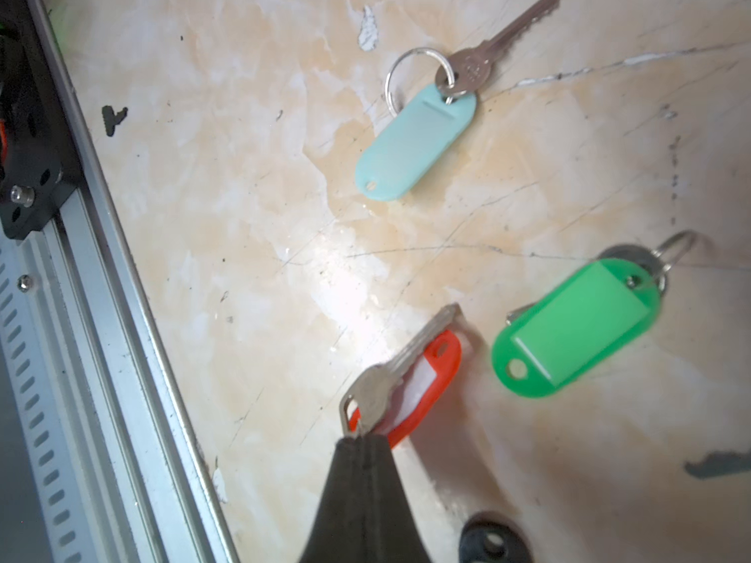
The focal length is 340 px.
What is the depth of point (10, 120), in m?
0.21
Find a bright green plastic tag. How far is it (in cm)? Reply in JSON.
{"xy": [573, 331], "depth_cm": 9.7}
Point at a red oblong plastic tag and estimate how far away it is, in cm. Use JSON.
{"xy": [424, 380], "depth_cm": 10.7}
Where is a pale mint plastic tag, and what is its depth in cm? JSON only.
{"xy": [416, 143], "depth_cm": 11.4}
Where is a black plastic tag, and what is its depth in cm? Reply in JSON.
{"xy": [493, 548], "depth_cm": 10.4}
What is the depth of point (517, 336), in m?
0.10
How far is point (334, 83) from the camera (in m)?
0.13
